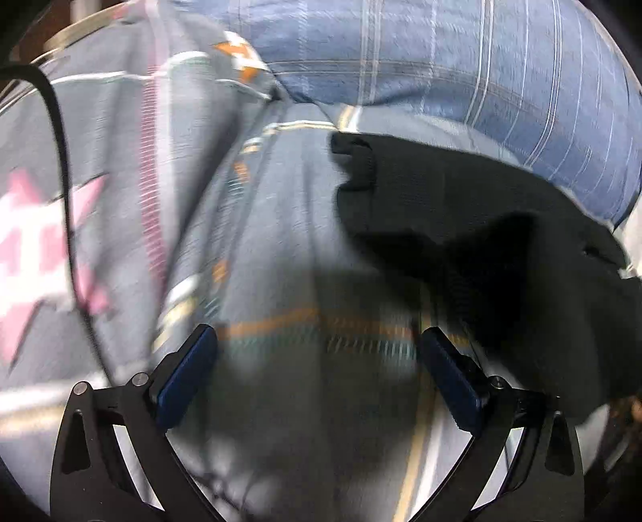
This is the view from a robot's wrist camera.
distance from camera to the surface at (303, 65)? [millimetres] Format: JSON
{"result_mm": 232}
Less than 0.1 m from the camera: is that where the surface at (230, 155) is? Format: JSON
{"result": false}
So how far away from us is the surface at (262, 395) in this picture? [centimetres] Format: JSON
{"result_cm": 9.6}
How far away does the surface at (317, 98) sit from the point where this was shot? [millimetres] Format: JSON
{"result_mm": 270}
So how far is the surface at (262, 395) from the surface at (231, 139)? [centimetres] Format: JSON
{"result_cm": 18.0}
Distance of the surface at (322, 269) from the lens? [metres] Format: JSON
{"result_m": 0.132}
